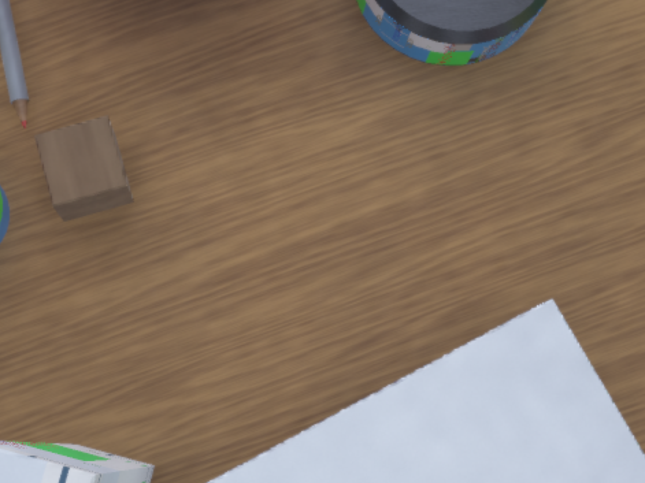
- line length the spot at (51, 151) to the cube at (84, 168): 16 mm.
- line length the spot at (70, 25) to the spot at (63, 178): 84 mm.
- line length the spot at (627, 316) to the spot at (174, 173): 201 mm.
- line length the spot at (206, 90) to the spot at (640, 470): 234 mm.
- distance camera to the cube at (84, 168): 446 mm.
